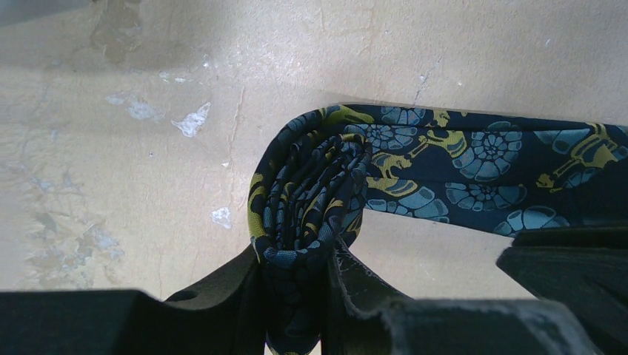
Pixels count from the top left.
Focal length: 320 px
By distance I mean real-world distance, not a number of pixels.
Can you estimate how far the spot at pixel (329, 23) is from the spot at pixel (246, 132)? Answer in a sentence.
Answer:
The spot at pixel (329, 23) lies at a distance from the spot at pixel (246, 132) of about 8.2 cm.
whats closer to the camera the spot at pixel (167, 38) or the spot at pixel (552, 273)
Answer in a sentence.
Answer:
Of the spot at pixel (167, 38) and the spot at pixel (552, 273), the one in front from the camera's view is the spot at pixel (552, 273).
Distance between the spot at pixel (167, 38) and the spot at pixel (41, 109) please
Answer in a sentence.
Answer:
The vector from the spot at pixel (167, 38) to the spot at pixel (41, 109) has a length of 11.3 cm.
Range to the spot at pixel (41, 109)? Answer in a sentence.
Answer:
The spot at pixel (41, 109) lies at roughly 22.0 cm from the camera.
